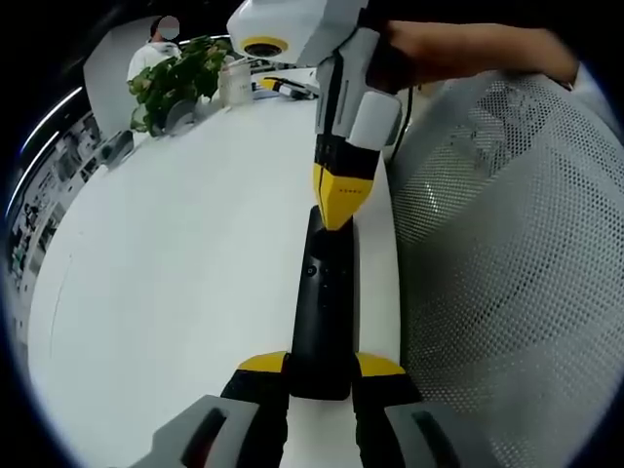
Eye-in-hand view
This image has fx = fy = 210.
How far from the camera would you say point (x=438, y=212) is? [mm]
I'd say 151 mm.
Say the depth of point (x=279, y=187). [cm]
Looks like 21.4 cm.
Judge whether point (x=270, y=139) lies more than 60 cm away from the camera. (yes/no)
no
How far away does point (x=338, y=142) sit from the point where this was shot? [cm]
That's 9.6 cm.
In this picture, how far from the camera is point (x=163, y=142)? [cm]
Point (x=163, y=142) sits about 35.0 cm away.
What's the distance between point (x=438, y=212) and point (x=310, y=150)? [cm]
Close to 18.5 cm.
